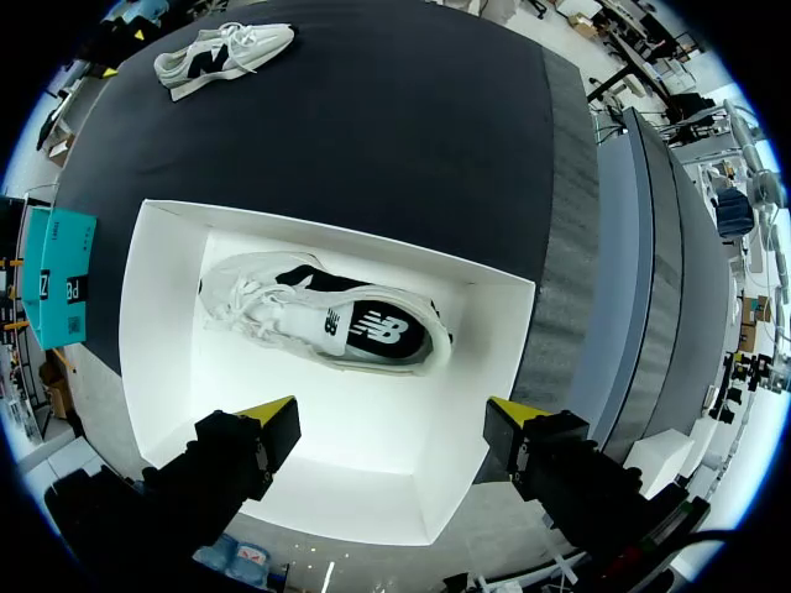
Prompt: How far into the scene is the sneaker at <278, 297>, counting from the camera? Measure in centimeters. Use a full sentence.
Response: In camera coordinates, the sneaker at <278, 297> has a depth of 22.5 centimeters.

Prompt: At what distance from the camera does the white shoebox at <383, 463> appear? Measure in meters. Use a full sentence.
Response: Looking through the camera, the white shoebox at <383, 463> is about 0.332 meters away.

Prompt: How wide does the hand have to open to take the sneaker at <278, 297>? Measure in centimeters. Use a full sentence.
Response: Width-wise, the sneaker at <278, 297> comes in at 8.1 centimeters.

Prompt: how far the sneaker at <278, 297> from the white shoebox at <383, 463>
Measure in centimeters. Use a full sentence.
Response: The estimated distance from the white shoebox at <383, 463> to the sneaker at <278, 297> is 28.0 centimeters.

